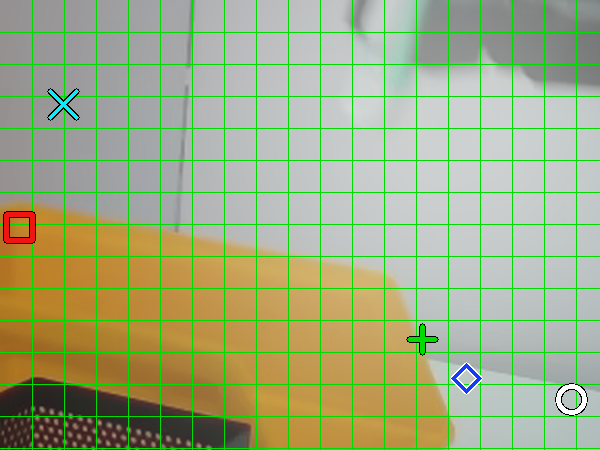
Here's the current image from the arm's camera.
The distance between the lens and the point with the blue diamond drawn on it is 30.9 in.
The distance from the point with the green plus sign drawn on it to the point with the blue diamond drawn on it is 2.7 in.
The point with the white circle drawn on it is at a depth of 30.1 in.
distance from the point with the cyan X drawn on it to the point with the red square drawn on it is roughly 6.5 in
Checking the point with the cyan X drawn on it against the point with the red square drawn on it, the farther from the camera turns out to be the point with the cyan X drawn on it.
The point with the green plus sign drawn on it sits 33.3 in from the camera.
